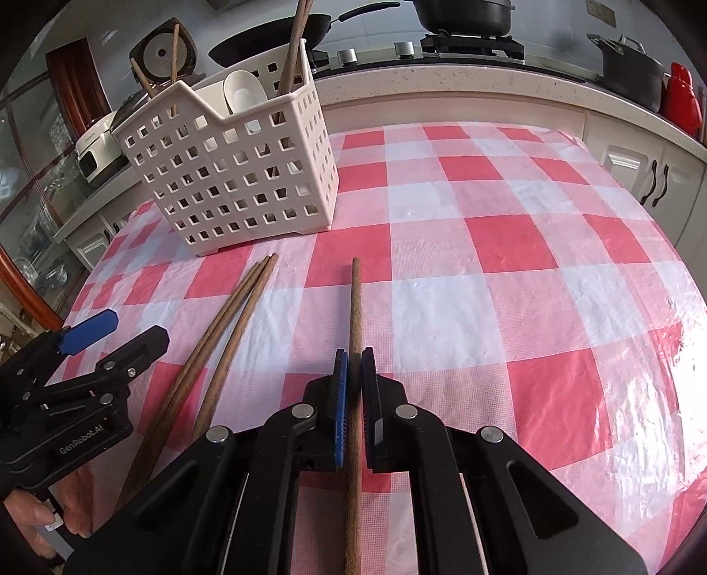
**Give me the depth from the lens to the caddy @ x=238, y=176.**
16.3 centimeters

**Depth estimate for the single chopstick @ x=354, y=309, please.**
14.9 centimeters

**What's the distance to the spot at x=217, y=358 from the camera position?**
15.0 centimeters

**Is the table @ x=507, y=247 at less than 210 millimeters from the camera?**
yep

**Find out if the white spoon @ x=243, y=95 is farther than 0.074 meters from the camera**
yep

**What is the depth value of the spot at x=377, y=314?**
14.9 centimeters

